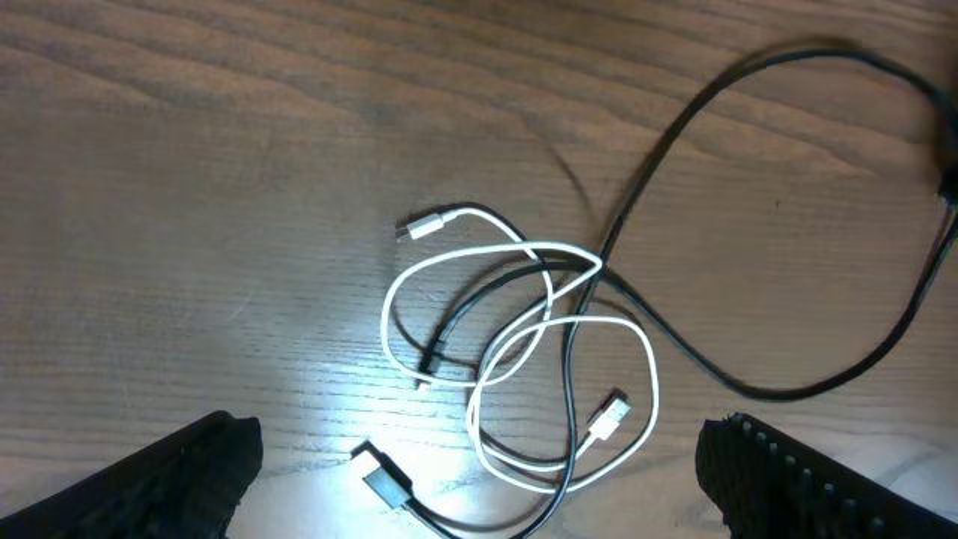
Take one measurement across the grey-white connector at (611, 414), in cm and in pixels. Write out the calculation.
True size ≈ 2.8 cm
Opposite edges: (593, 435), (625, 399)
Apparent size = sqrt((625 - 593)^2 + (435 - 399)^2) = 48 px
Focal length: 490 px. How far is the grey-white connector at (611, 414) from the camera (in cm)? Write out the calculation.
Depth = focal length * true size / apparent size = 490 * 2.8 / 48 = 28.6 cm
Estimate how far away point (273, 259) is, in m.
0.237
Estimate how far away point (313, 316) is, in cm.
24.7
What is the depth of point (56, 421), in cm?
23.9
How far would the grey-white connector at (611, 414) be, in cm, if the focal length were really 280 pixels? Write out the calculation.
Depth = focal length * true size / apparent size = 280 * 2.8 / 48 = 16.3 cm
